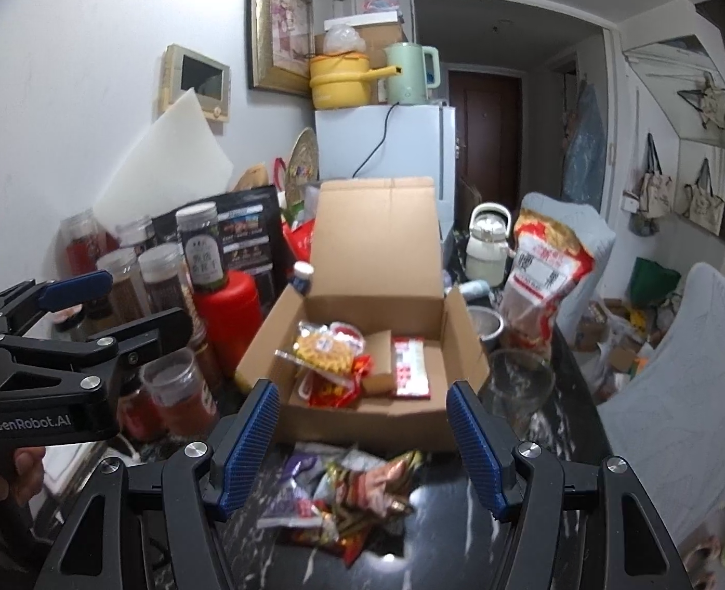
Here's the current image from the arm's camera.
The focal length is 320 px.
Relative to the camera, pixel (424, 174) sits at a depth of 42.9 inches.
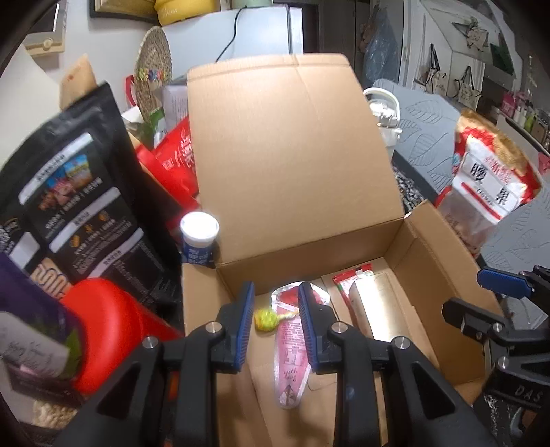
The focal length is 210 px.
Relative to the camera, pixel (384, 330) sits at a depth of 7.1 inches.
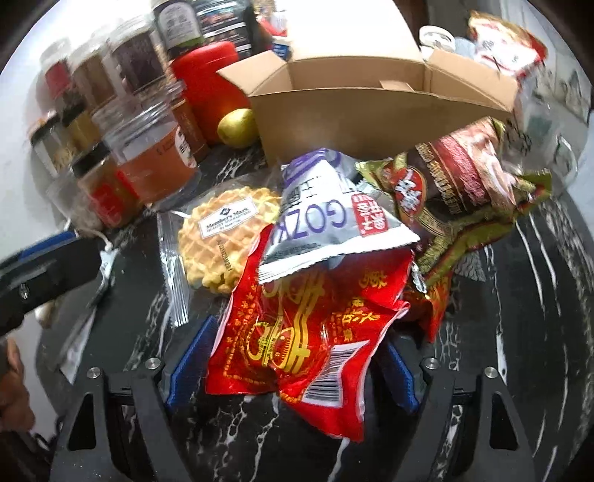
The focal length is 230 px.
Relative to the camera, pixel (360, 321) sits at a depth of 3.5 inches.
